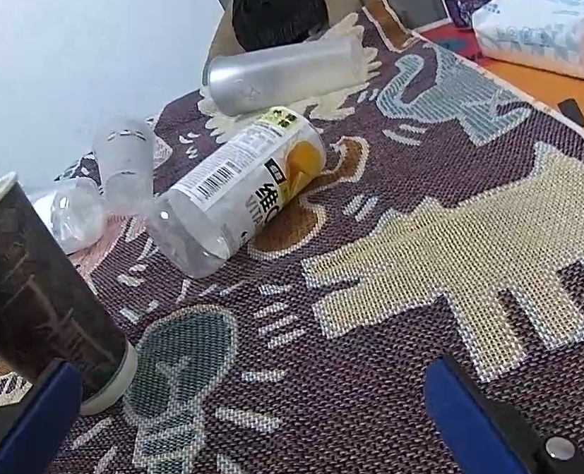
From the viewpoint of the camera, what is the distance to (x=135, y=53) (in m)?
1.703

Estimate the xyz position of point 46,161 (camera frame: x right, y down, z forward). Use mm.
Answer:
(-1225, -382, 1911)

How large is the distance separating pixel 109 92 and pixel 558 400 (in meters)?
2.024

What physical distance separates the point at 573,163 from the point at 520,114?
7.4cm

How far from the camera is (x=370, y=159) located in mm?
328

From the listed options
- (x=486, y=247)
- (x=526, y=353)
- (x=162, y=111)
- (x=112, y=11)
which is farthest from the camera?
(x=112, y=11)

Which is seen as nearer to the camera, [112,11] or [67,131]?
[112,11]

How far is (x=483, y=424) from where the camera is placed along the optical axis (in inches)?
3.20

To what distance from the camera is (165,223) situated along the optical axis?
27.5 cm

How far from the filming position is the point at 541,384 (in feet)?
0.458

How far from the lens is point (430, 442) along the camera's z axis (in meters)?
0.145

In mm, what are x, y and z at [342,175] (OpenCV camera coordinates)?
(38, -46, 323)

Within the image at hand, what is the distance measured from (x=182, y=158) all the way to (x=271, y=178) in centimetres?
28.8

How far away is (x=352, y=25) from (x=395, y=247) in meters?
0.454

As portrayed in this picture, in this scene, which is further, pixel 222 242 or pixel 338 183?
pixel 338 183

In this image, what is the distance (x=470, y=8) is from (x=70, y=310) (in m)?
0.558

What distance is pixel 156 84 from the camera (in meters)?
1.795

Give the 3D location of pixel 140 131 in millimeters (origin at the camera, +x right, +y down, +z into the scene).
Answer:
(-191, -135, 515)

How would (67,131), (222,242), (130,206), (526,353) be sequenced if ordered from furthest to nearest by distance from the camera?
(67,131)
(130,206)
(222,242)
(526,353)

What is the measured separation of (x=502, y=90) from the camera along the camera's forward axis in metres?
0.307

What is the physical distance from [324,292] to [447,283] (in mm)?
68

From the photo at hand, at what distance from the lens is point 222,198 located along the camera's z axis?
0.888 feet

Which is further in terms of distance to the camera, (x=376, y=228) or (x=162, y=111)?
(x=162, y=111)
